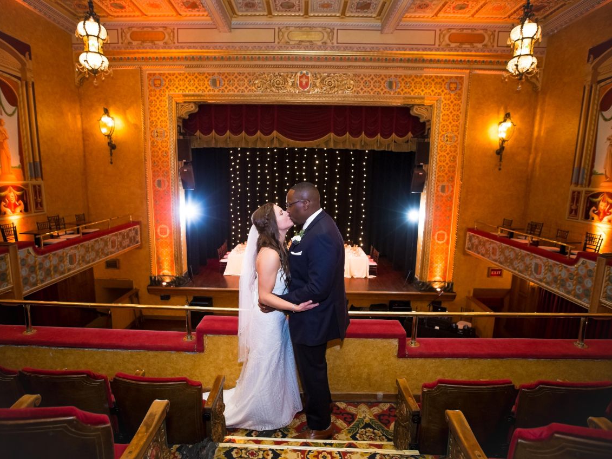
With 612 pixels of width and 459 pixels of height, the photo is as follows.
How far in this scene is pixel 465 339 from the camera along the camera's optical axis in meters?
3.07

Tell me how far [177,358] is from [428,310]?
814 centimetres

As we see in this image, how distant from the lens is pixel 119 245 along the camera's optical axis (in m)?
8.20

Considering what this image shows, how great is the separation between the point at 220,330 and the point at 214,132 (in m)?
7.46

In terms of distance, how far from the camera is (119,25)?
327 inches

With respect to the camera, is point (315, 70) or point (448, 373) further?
point (315, 70)

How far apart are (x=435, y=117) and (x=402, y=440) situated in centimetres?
822

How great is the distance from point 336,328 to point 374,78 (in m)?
7.76

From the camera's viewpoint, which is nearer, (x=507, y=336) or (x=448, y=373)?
(x=448, y=373)

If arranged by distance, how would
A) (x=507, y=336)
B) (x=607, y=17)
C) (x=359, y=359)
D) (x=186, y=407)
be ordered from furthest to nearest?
(x=507, y=336), (x=607, y=17), (x=359, y=359), (x=186, y=407)

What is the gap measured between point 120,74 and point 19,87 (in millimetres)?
2231

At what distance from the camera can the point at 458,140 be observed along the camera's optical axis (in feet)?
29.1

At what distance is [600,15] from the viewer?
23.5ft

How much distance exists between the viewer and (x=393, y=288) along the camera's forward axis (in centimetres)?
935

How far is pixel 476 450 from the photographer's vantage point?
1.59 metres

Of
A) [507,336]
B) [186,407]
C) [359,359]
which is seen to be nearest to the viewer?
[186,407]

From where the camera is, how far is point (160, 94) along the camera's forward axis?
8.61m

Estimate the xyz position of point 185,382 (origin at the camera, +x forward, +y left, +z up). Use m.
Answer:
(2.06, 0.76, -0.96)

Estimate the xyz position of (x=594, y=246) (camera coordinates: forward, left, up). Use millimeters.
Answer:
(6934, -5896, -336)

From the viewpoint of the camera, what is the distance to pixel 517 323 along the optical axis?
923 cm

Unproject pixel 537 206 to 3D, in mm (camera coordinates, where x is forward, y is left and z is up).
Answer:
(8927, -6117, 610)

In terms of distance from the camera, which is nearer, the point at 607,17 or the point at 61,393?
the point at 61,393

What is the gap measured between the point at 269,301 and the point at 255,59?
7.81 meters
